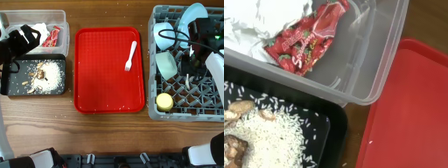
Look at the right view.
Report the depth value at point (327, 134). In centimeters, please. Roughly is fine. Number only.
38
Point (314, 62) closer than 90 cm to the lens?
yes
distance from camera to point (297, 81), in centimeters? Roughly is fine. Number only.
30
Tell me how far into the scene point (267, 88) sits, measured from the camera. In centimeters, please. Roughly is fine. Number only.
36
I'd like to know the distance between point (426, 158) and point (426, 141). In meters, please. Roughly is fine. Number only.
0.03
